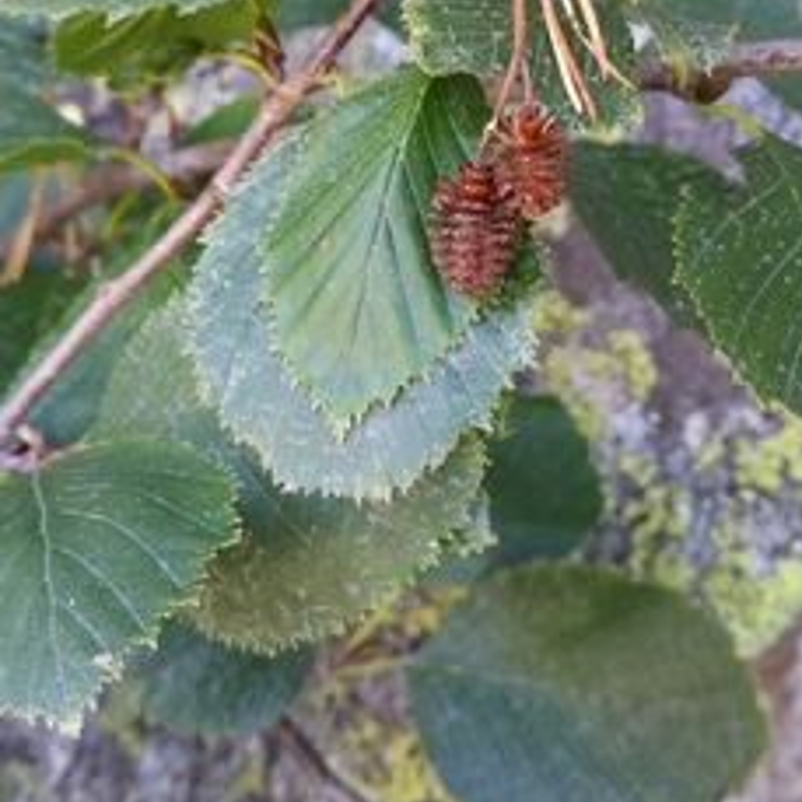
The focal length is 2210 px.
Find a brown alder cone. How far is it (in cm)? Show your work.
Location: (474, 229)
Opposite edges: (474, 166), (474, 292)
Size in the image = 292 − 166 = 126 px
Physical size ≈ 1.3 cm
Depth = focal length × physical size ÷ size in the image = 2210 × 1.3 ÷ 126 = 22.8 cm
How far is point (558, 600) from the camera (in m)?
0.331
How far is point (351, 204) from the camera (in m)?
0.244
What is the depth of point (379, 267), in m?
0.242
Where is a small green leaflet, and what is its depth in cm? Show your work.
Location: (586, 712)
Opposite edges: (411, 663), (758, 758)
Size in the image = √((758 − 411)² + (758 − 663)²) = 360 px
Physical size ≈ 5.3 cm
Depth = focal length × physical size ÷ size in the image = 2210 × 5.3 ÷ 360 = 32.5 cm
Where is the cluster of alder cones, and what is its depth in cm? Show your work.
Location: (499, 197)
Opposite edges: (446, 278), (551, 113)
Size in the image = √((551 − 446)² + (278 − 113)²) = 196 px
Physical size ≈ 2.0 cm
Depth = focal length × physical size ÷ size in the image = 2210 × 2.0 ÷ 196 = 22.6 cm
